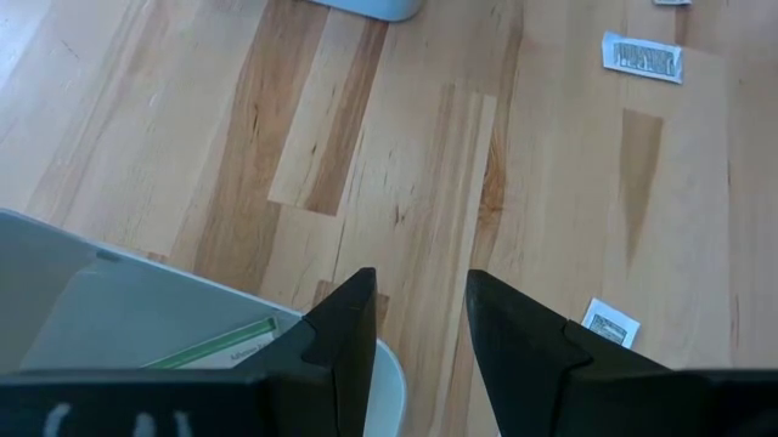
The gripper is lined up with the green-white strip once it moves 83 millimetres left and 75 millimetres down.
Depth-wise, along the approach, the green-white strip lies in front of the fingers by 90 millimetres.
